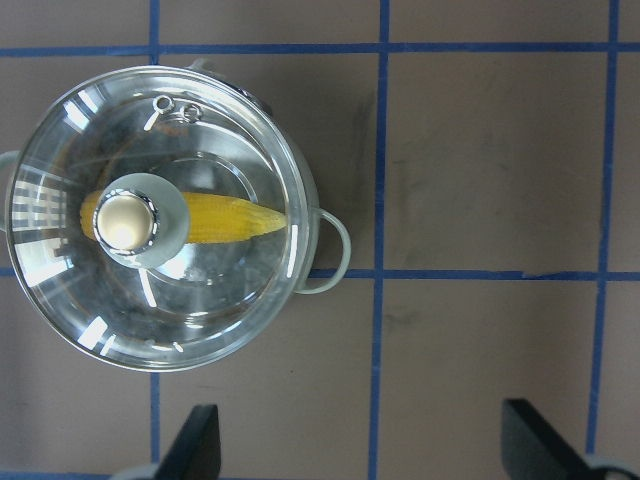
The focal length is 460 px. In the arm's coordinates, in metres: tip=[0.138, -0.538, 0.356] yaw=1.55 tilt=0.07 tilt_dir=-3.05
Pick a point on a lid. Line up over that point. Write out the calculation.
Lid: at (200, 310)
Going straight down, the gripper lands at: (337, 286)
Offset right in the image ~ -0.126 m
Offset up in the image ~ -0.010 m
Image right, in the arm's axes = (cos(yaw), sin(yaw)) = (cos(1.55), sin(1.55)) = (0.021, 1.000)
Image up, in the arm's axes = (-sin(yaw), cos(yaw)) = (-1.000, 0.021)
Move = offset right * image right + offset up * image up = -0.126 * (0.021, 1.000) + (-0.010) * (-1.000, 0.021) = (0.007, -0.126) m
Goal = tip + move = (0.138, -0.538) + (0.007, -0.126) = (0.145, -0.664) m
Distance to move = sqrt(0.007**2 + (-0.126)**2) = 0.126 m
Lined up before moving (within 0.02 m)? 0.126 >= 0.02, so no
